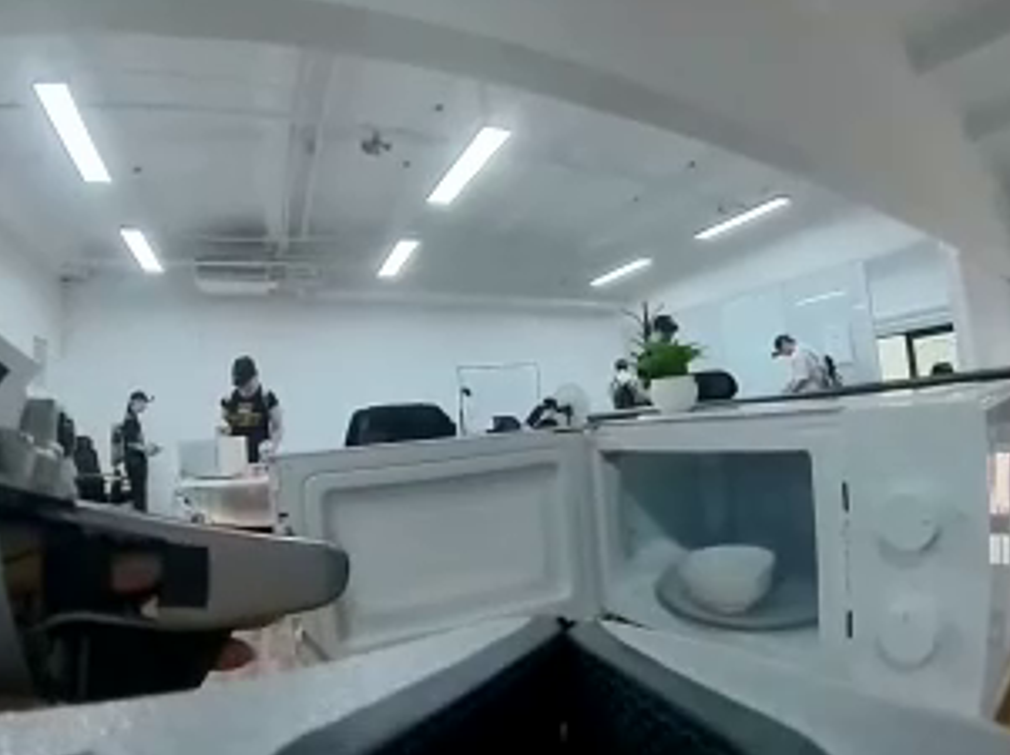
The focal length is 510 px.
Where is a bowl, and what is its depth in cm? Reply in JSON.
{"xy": [723, 578], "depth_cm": 48.6}
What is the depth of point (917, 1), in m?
2.67
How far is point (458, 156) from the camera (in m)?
3.29
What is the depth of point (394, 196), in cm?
440.5
